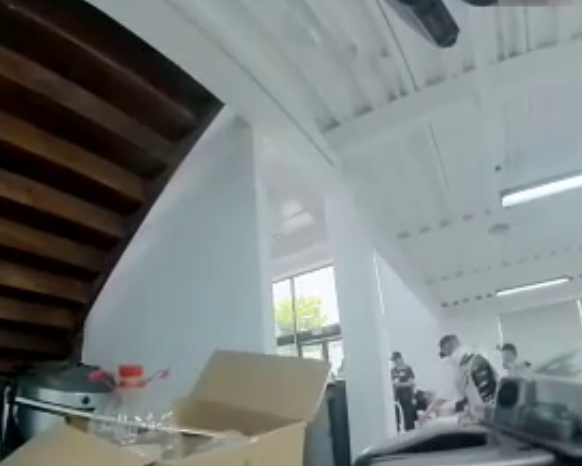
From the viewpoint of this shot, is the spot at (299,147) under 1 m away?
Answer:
No
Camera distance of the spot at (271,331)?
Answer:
That's 135.7 cm.
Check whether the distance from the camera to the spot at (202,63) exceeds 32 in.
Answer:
Yes
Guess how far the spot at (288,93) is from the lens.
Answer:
The camera is 183.9 cm from the spot at (288,93).
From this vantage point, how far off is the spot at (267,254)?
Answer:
Depth: 153.5 cm.
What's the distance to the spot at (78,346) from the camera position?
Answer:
It's 207.0 cm away.
